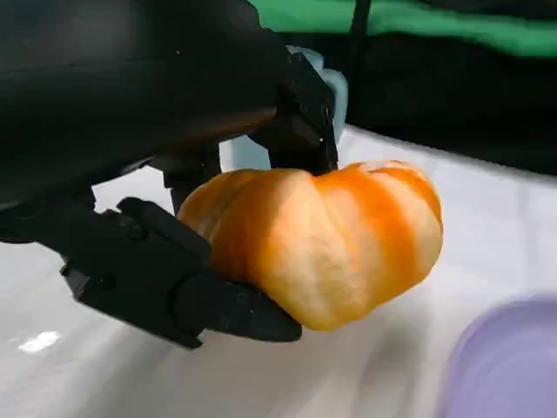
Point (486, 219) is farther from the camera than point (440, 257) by 0.036 m.
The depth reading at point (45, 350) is 0.164 m.
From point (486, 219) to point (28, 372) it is 0.302 m.
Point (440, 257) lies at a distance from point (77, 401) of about 0.216 m.
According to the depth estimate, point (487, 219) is 0.264 m from the camera.
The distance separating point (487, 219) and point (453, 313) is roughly 0.110 m.
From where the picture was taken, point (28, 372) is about 0.155 m away.
